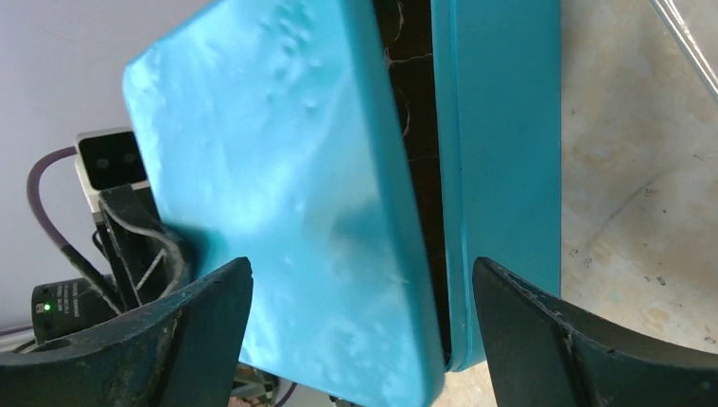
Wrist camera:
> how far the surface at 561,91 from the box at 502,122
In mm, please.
My estimate is 35 millimetres.
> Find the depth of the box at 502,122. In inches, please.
Its depth is about 6 inches.
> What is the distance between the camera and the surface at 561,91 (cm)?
That's 16 centimetres.
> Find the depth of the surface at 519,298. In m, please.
It's roughly 0.10 metres from the lens.
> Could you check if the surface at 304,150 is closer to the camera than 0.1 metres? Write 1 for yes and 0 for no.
0
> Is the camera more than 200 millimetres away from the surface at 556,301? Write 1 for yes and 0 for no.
0
